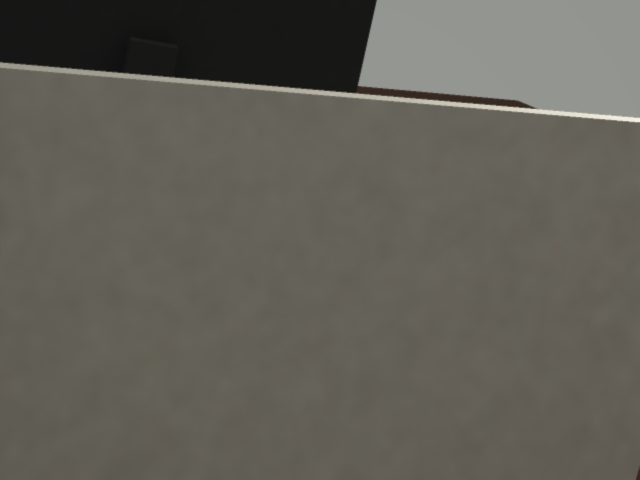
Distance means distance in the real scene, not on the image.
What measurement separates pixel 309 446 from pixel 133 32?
1.727 ft

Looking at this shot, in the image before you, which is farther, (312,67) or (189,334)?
(312,67)

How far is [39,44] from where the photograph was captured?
1857mm

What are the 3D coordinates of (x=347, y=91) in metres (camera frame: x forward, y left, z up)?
(1.945, -0.033, 0.177)

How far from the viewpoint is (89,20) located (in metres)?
1.860

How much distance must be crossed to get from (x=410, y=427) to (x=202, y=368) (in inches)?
11.57

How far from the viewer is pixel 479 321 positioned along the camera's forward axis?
5.841ft

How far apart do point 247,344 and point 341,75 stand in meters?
0.452

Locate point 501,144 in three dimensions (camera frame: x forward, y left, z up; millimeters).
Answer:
(1709, -190, 100)

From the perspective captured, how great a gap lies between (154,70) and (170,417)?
0.461 meters

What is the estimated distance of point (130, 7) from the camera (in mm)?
1865

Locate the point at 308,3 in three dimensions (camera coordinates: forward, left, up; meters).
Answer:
(1.903, 0.013, 0.276)

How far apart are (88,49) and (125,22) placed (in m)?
0.053

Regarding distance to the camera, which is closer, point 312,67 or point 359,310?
point 359,310

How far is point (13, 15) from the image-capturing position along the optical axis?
1842mm

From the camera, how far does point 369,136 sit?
1608 millimetres

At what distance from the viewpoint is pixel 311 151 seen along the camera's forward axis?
1575 mm

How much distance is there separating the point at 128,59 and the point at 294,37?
0.654ft

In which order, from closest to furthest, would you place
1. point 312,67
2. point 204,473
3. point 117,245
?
point 117,245 < point 204,473 < point 312,67

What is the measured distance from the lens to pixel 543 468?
1922mm

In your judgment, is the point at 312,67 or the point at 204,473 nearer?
the point at 204,473

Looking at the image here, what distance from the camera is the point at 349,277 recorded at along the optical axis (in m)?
1.656

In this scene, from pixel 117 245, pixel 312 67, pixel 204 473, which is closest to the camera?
pixel 117 245
